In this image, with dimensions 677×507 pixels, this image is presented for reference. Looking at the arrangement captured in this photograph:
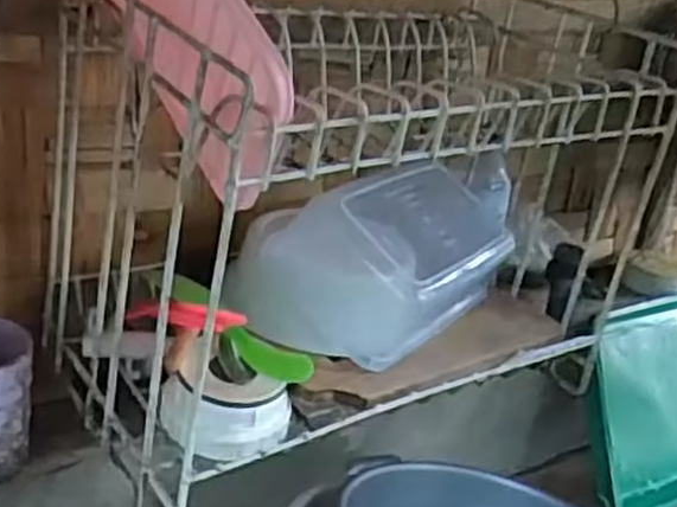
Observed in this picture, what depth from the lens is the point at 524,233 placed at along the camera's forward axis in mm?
1037

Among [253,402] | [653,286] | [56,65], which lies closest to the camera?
[253,402]

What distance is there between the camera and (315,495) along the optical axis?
726 mm

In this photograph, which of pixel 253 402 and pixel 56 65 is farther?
pixel 56 65

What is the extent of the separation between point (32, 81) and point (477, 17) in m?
0.41

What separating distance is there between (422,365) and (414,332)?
0.03 meters

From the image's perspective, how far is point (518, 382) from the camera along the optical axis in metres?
1.03

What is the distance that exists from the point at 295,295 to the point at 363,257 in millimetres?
65

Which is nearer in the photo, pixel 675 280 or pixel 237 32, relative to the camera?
pixel 237 32

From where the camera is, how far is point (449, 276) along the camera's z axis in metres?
0.71

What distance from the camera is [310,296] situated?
68.2 centimetres

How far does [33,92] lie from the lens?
658 mm

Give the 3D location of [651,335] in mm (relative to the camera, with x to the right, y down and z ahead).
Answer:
(399, 105, 1137)

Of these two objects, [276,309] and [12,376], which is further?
[276,309]

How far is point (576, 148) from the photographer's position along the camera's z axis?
3.537 ft

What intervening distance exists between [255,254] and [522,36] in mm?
408

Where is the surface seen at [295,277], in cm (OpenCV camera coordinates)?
(-3.3, 1.9, 68.6)

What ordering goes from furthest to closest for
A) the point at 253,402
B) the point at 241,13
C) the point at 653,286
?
1. the point at 653,286
2. the point at 253,402
3. the point at 241,13

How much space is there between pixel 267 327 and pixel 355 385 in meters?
0.09

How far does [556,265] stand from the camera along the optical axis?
1011 millimetres

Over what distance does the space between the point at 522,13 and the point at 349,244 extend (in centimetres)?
40.8

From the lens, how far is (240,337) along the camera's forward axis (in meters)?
0.62

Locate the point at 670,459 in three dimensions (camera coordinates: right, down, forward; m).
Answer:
(0.412, 0.256, 1.109)
